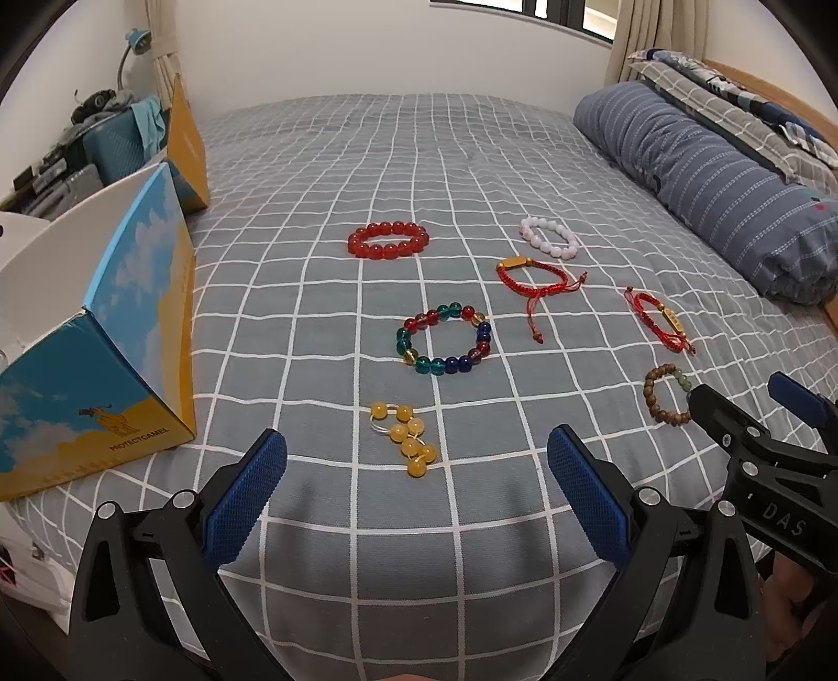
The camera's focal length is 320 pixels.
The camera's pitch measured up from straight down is 42°.
